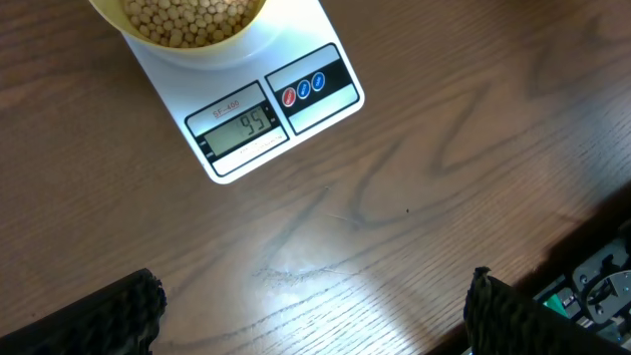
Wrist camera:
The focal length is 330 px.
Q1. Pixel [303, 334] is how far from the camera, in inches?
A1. Approx. 11.9 in.

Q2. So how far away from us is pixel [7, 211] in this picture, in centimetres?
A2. Approx. 25.4 cm.

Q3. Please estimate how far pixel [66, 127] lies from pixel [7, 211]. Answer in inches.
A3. Approx. 3.1 in.

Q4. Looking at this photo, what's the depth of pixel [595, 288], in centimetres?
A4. Approx. 32.5 cm.

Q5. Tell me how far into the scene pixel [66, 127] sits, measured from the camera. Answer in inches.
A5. Approx. 10.3 in.

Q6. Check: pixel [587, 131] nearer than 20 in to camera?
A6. Yes.

